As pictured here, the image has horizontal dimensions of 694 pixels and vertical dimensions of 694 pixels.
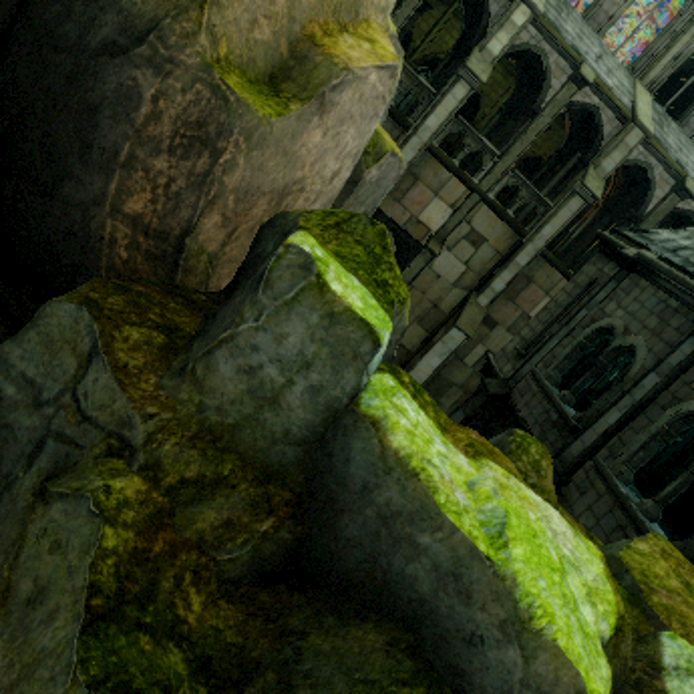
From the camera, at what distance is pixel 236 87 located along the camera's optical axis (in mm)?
4995

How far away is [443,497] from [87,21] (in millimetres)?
4474

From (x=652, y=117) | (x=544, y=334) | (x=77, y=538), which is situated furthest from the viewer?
(x=652, y=117)

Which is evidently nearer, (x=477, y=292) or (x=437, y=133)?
(x=437, y=133)

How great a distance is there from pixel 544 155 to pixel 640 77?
685 inches

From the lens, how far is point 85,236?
16.8 ft

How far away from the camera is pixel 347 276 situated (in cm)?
440

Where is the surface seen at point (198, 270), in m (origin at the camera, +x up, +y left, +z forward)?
(0.64, 1.26, 5.52)

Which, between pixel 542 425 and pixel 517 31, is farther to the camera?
pixel 517 31

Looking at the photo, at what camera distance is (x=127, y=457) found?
12.3ft

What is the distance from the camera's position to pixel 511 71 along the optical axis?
4035cm

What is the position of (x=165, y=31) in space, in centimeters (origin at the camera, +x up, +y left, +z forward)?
(228, 130, 477)

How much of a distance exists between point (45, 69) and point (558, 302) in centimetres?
1356

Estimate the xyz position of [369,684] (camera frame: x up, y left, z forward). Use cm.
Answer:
(-175, -12, 328)

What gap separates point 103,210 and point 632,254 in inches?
485

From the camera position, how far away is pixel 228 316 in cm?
415

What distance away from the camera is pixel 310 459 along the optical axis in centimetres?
405

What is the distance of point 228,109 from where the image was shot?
4949 mm

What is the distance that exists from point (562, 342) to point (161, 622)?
13.0 m

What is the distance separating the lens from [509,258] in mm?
24780

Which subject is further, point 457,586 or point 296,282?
point 296,282

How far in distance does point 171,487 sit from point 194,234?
2.31 metres

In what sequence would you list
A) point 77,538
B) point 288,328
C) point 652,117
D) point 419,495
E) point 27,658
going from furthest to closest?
point 652,117, point 288,328, point 419,495, point 77,538, point 27,658
